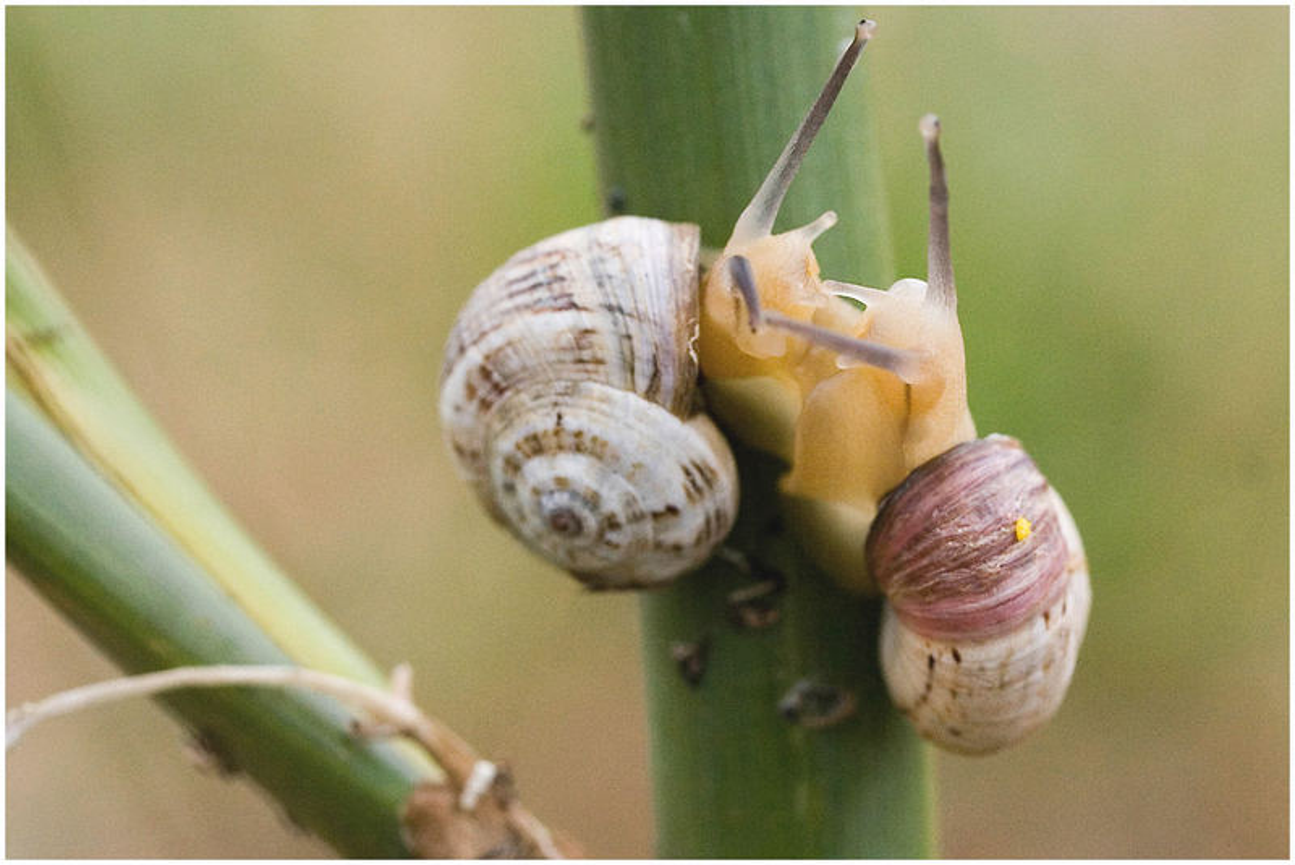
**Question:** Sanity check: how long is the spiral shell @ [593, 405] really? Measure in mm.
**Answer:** 15

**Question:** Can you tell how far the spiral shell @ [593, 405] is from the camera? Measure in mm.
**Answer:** 77

